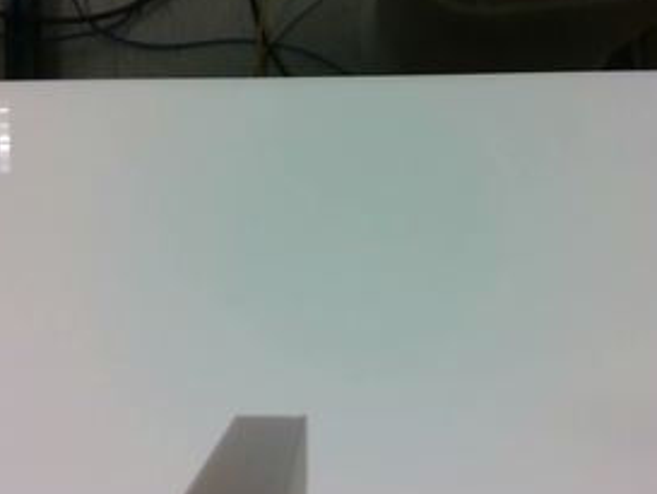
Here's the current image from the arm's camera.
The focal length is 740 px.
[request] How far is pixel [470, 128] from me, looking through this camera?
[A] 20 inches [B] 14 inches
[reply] [B] 14 inches
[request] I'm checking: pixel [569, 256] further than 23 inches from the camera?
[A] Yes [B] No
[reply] [B] No
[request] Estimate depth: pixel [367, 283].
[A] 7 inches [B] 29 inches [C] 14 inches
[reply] [C] 14 inches
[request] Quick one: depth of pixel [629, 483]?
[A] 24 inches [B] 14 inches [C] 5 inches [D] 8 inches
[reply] [B] 14 inches
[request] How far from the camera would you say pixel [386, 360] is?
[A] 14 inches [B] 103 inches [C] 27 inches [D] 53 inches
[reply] [A] 14 inches
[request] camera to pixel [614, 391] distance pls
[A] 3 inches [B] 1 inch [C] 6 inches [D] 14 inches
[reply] [D] 14 inches
